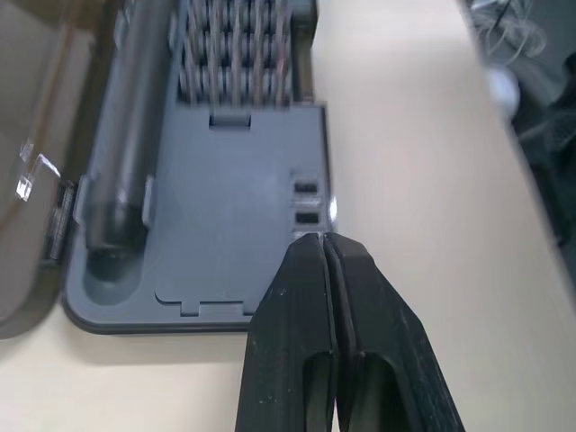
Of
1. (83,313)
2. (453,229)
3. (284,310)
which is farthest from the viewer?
(453,229)

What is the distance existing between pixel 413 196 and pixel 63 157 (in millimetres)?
120

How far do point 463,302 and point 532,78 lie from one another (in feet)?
0.375

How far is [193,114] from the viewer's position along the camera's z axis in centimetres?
12.5

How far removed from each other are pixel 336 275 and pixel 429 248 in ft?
0.207

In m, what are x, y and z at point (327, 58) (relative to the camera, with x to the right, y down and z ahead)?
(0.017, -0.068, 0.150)

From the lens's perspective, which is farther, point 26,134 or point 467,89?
point 467,89

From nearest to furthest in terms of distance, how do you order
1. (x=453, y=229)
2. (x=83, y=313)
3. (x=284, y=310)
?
(x=284, y=310), (x=83, y=313), (x=453, y=229)

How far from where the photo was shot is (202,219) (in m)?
0.110

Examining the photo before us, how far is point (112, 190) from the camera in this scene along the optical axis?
0.331 feet

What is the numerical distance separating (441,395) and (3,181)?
5.25 inches

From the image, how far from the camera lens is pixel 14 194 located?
0.369 ft

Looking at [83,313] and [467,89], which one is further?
[467,89]

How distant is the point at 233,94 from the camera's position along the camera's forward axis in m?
0.129

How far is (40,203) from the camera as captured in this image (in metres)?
0.112

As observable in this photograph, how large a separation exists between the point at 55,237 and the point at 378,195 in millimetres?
107

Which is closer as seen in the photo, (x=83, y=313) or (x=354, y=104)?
(x=83, y=313)

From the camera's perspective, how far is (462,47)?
160 mm

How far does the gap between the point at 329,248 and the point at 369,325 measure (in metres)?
0.027

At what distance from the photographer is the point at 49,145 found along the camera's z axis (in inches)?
4.50

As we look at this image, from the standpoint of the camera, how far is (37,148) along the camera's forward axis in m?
0.114

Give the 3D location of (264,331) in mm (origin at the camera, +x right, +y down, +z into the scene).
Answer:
(-4, 20, 61)

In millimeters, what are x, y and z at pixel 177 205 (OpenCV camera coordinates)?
(-34, -4, 111)
